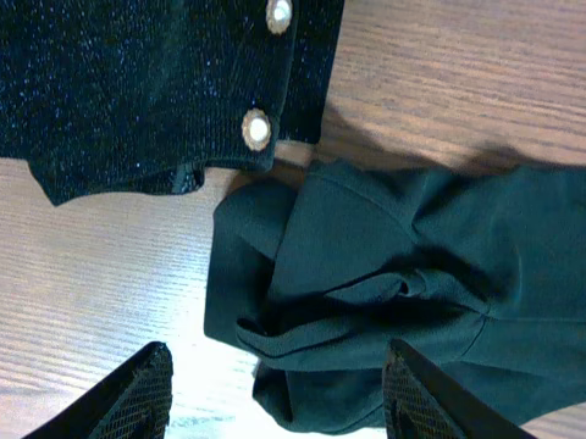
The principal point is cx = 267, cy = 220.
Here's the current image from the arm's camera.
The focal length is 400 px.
x, y, z in millimeters of the pale button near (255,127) relative to the camera (x right, y down, z forward)?
-7, -53, 228
